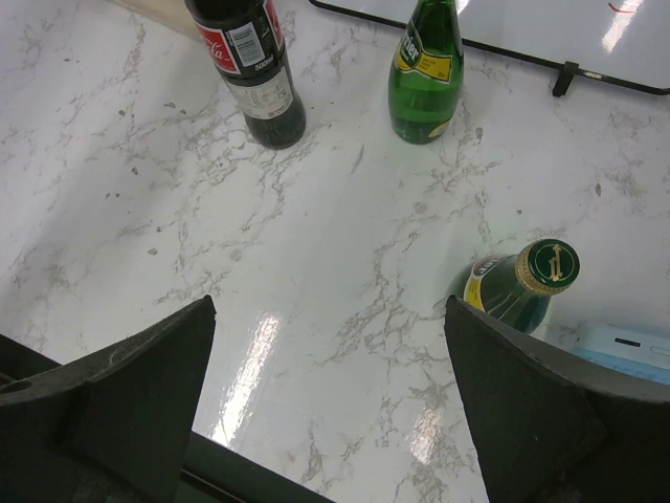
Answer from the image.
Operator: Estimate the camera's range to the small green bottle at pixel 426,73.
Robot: 33.7 centimeters
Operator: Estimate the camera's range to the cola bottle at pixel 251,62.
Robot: 32.3 centimeters
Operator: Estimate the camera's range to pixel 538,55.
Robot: 41.7 centimeters
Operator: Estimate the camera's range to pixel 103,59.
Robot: 52.3 centimeters
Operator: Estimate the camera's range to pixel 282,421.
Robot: 37.2 centimeters
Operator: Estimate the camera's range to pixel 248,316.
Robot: 40.3 centimeters
